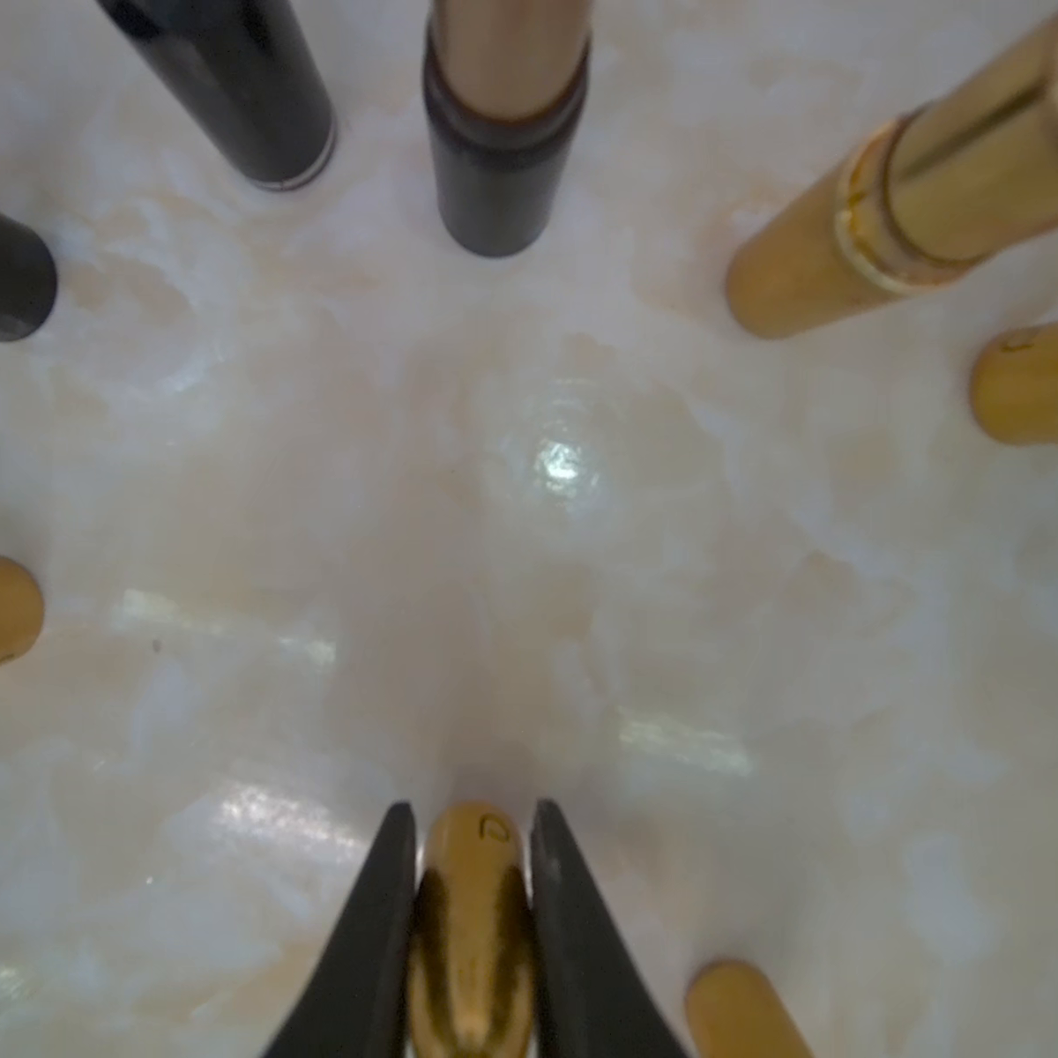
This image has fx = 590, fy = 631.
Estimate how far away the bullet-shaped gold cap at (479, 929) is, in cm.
7.8
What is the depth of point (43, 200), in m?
0.105
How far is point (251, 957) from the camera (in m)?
0.113
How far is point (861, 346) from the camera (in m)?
0.106
